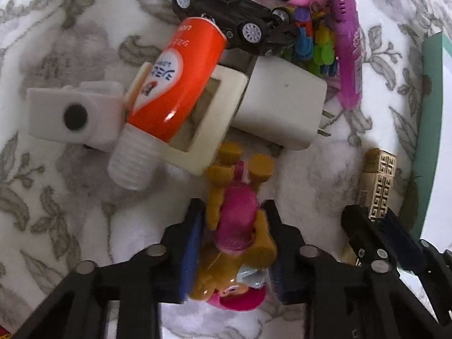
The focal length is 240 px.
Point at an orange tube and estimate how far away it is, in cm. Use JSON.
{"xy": [180, 72], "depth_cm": 8.6}
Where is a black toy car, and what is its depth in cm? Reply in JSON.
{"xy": [260, 30], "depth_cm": 9.9}
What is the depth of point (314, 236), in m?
0.137
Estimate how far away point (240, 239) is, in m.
0.085
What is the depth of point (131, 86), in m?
0.094
